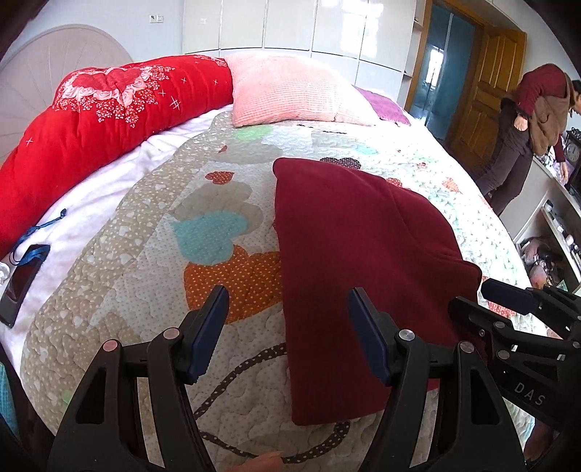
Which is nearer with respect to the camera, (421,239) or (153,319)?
(153,319)

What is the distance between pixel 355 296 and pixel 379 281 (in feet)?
0.181

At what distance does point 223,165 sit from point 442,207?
0.351m

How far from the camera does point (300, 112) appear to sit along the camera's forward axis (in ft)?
1.460

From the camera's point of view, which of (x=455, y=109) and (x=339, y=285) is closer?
(x=339, y=285)

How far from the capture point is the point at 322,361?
117mm

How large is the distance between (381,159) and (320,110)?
7.63 inches

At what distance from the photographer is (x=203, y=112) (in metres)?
0.488

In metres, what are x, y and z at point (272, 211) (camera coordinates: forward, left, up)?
(0.249, 0.015, 0.030)

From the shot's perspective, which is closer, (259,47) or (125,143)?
(125,143)

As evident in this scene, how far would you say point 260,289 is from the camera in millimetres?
177

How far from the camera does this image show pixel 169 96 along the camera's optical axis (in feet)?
1.180

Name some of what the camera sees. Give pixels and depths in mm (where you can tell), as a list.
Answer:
- dark red garment (356,261): 160 mm
- brown vest (534,127)
- heart-patterned quilt (203,232): 223 mm
- long red flowered quilt roll (105,120)
- pink pillow (291,91): 408 mm
- wooden door (487,91)

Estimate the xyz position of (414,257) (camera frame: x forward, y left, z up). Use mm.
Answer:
(164, -106, -16)

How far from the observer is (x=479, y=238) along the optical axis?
0.251m

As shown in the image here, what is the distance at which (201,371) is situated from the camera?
0.068 meters

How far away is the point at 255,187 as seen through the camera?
284 millimetres

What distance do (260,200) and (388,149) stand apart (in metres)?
0.324
